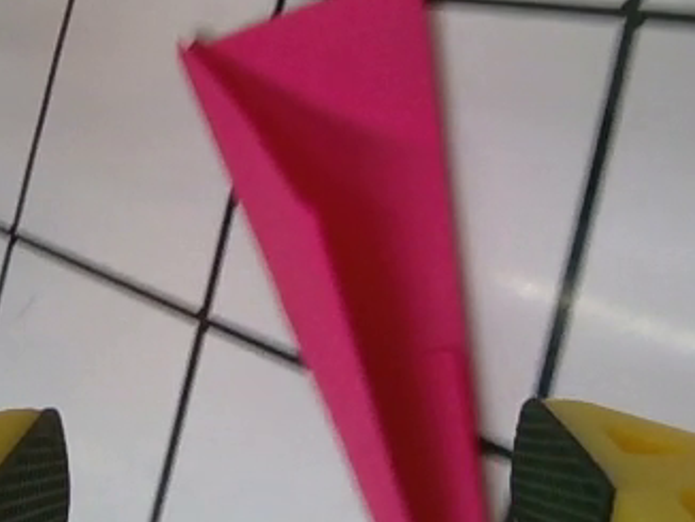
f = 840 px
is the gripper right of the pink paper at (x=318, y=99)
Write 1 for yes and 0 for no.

0

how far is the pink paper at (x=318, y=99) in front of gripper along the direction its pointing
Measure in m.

0.14m

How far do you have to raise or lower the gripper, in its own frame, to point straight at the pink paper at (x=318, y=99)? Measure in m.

0.02m down

